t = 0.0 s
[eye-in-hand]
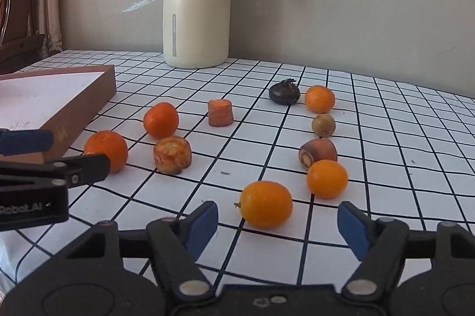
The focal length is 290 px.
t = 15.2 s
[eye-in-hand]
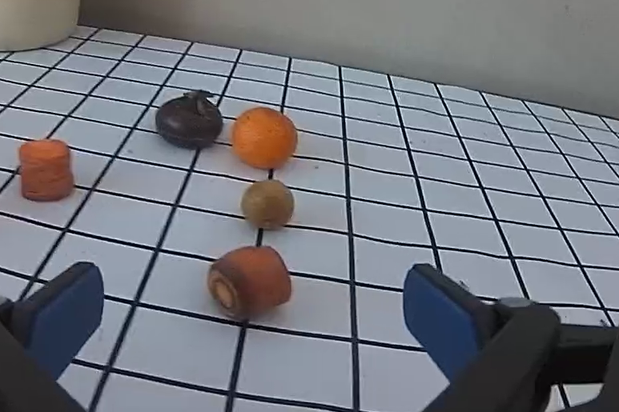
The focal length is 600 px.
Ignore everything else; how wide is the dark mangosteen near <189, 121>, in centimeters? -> 4.2 cm
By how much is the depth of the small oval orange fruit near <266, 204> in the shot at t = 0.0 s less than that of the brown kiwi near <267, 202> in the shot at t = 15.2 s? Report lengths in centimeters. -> 11.5 cm
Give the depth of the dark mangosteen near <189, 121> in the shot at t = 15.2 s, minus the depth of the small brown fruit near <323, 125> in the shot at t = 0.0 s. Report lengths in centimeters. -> 6.3 cm
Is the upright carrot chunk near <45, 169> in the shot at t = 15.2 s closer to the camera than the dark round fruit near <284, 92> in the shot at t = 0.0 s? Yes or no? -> yes
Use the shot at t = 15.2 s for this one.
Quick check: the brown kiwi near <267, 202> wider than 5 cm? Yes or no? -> no
